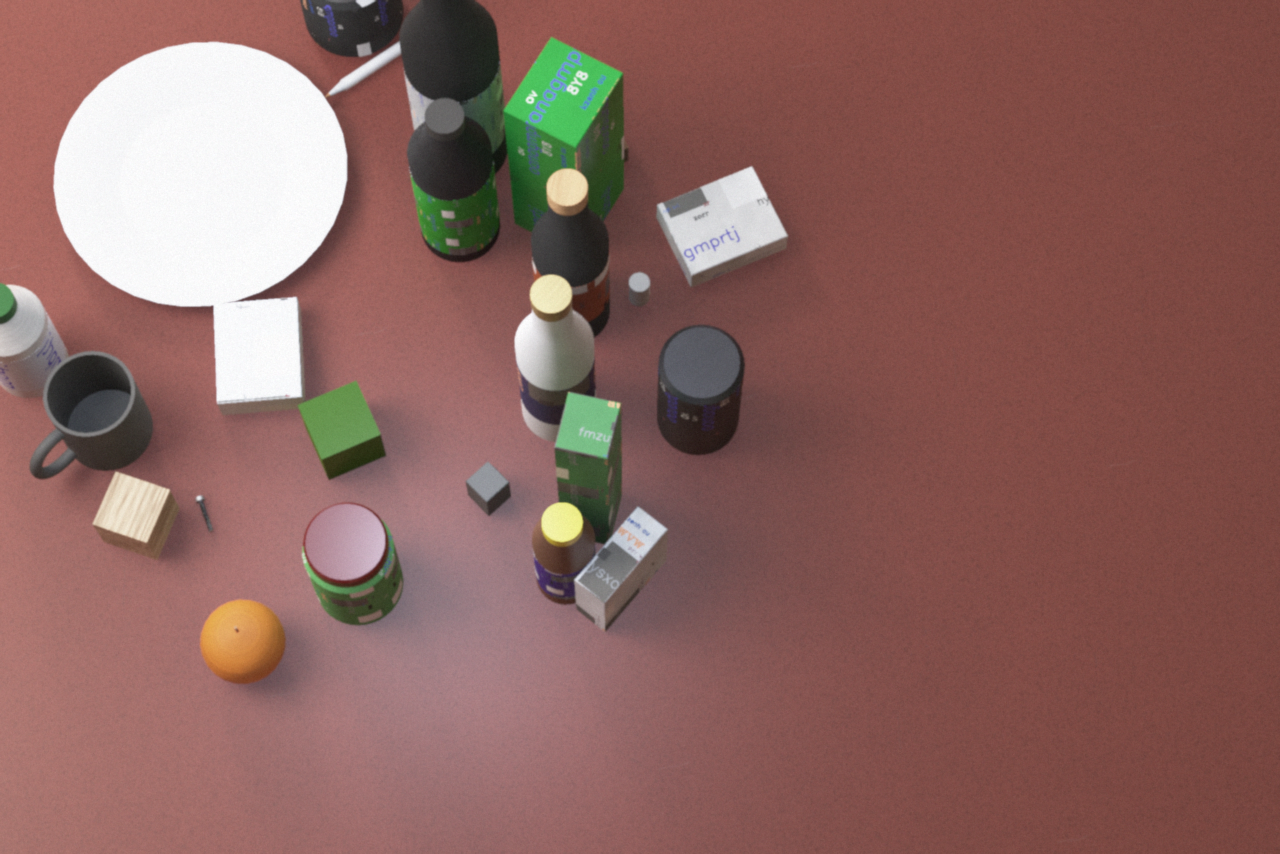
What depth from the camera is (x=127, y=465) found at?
6.652ft

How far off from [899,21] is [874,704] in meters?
0.601

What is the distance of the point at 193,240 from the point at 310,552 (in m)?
0.345

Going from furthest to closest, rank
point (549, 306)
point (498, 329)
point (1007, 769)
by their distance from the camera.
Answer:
point (498, 329), point (1007, 769), point (549, 306)

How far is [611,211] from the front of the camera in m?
2.108

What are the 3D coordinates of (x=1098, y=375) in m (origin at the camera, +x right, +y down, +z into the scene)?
(0.372, -0.042, 2.059)

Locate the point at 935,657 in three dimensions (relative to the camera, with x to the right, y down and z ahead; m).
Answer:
(0.230, 0.180, 1.976)

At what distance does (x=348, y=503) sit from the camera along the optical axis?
1900 mm

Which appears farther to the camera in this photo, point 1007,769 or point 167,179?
point 167,179

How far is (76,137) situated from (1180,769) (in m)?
1.032

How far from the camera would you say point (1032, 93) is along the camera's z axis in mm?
2148

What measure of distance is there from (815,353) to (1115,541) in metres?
0.284

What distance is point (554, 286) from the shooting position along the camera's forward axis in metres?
1.833

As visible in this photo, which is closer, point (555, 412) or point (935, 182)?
point (555, 412)

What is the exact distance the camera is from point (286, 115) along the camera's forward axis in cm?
212.6

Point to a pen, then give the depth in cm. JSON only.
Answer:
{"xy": [366, 69], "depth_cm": 214.2}

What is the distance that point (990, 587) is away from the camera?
1996 mm

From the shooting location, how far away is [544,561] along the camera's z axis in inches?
74.85
